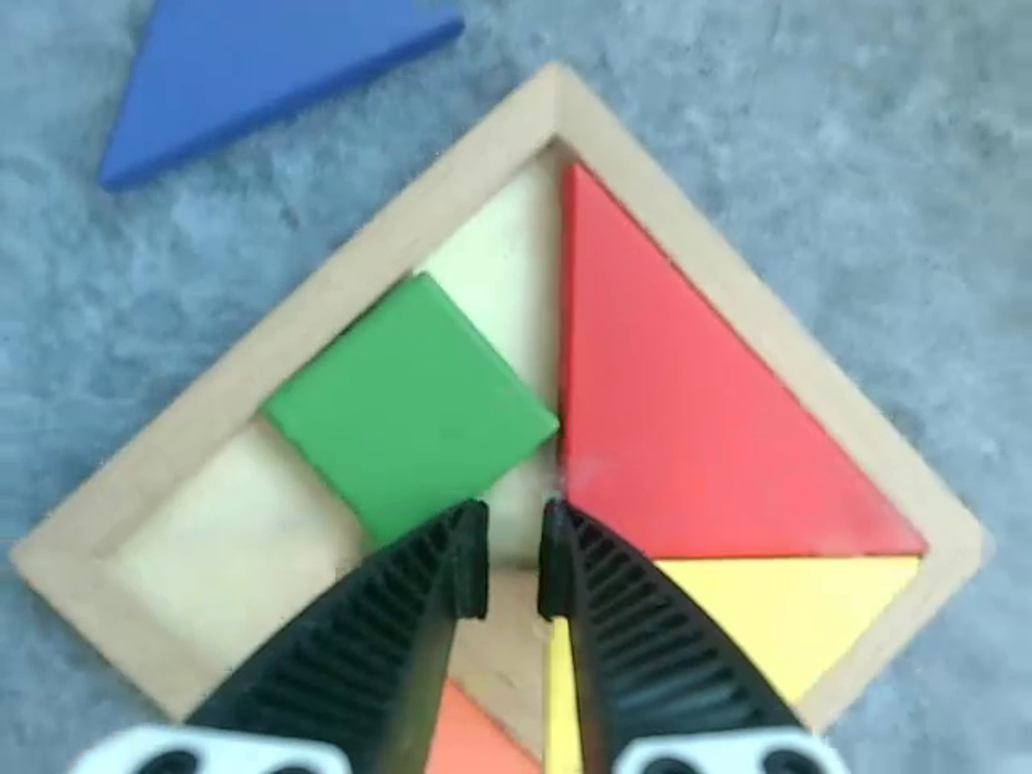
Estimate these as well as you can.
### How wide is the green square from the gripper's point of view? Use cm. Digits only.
3.5

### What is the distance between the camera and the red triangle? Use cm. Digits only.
12.8

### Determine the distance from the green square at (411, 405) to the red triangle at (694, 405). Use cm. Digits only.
4.9

